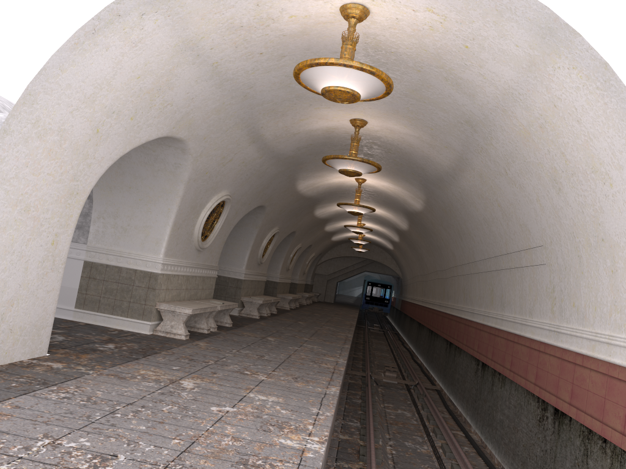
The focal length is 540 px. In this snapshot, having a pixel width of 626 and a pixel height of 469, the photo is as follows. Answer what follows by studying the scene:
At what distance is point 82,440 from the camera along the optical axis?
138 inches

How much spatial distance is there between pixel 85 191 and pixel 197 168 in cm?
261

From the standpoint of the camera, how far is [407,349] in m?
22.8

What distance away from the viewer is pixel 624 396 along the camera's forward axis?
4.67 metres

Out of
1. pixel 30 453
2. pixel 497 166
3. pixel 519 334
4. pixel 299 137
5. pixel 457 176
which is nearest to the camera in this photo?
pixel 30 453

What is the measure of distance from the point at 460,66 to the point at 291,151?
516 cm

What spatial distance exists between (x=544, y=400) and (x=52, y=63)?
6.37 meters

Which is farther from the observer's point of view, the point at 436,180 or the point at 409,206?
the point at 409,206

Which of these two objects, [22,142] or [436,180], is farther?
[436,180]

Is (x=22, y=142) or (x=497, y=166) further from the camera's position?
(x=497, y=166)

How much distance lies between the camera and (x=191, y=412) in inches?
180

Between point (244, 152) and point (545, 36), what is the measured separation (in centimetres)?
579

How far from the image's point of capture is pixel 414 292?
82.5 ft

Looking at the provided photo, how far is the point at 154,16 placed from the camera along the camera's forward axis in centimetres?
488

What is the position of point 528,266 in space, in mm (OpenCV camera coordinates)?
(3046, 454, 7662)

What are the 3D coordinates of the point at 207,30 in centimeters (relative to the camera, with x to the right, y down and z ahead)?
(-106, -206, 547)

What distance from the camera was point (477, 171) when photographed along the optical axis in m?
8.22

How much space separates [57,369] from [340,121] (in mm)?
5867

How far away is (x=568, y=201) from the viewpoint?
5.80 metres

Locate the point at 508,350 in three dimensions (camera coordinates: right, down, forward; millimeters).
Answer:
(3032, 1802, 8391)

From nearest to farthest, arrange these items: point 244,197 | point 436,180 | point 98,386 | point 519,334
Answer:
point 98,386, point 519,334, point 436,180, point 244,197

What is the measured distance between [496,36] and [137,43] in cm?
331

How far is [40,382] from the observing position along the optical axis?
4730 mm
